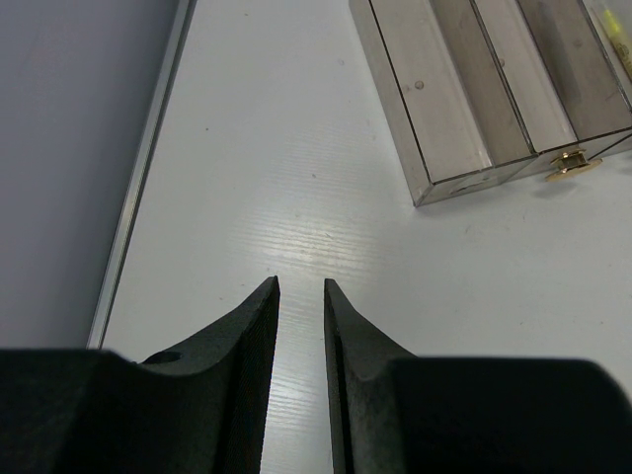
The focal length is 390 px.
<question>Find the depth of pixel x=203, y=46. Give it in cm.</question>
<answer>38</answer>
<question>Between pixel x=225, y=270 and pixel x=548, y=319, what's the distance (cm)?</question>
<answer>27</answer>
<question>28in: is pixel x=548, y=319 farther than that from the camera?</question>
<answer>No</answer>
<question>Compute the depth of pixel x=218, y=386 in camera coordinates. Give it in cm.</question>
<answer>7</answer>
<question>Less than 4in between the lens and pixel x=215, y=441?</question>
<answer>Yes</answer>
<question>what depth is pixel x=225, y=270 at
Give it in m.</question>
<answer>0.34</answer>
